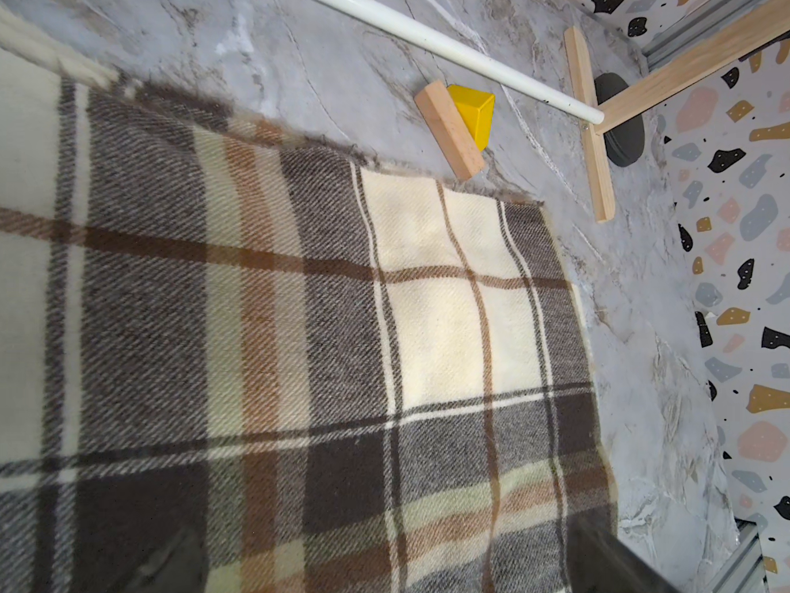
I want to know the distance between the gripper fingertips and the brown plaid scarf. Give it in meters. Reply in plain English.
Distance from the fingertips to the brown plaid scarf: 0.110 meters.

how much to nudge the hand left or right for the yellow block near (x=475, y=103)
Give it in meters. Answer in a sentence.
Compared with the fingertips, the yellow block near (x=475, y=103) sits off to the side by 0.071 meters to the right.

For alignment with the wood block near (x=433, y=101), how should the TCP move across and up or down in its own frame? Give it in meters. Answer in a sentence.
Aligning the claw with the wood block near (x=433, y=101) in the gripper frame takes 0.036 meters to the right and 0.097 meters up.

